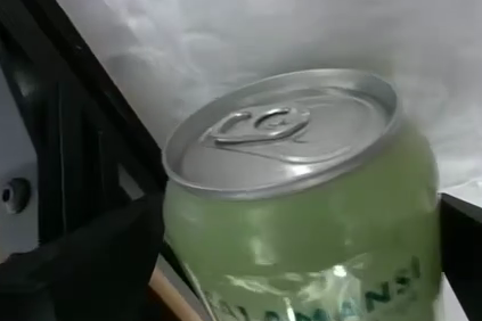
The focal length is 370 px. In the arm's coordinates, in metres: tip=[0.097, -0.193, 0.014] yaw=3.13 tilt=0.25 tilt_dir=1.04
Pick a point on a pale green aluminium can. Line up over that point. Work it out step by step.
Pale green aluminium can: at (302, 208)
Where the gripper would land: (292, 207)
Error right in the picture ~ 0.002 m
Error up in the picture ~ 0.023 m
Picture right, in the arm's axes = (cos(yaw), sin(yaw)) = (cos(3.13), sin(3.13)) = (-1.000, 0.012)
Picture up, in the arm's axes = (-sin(yaw), cos(yaw)) = (-0.012, -1.000)
Move = error right * picture right + error up * picture up = 0.002 * (-1.000, 0.012) + 0.023 * (-0.012, -1.000) = (-0.002, -0.023) m
Goal = tip + move = (0.097, -0.193) + (-0.002, -0.023) = (0.095, -0.216) m
Length of the move = sqrt((-0.002)**2 + (-0.023)**2) = 0.023 m
Lined up before moving (within 0.02 m)? 0.023 >= 0.02, so no
